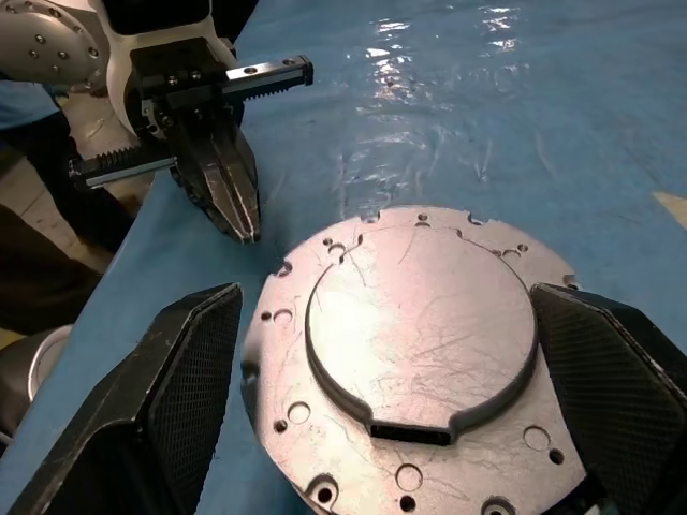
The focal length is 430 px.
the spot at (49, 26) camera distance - 22.6 centimetres
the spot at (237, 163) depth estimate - 16.9 centimetres
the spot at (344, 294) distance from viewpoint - 10.3 centimetres
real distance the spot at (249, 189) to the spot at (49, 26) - 17.1 centimetres
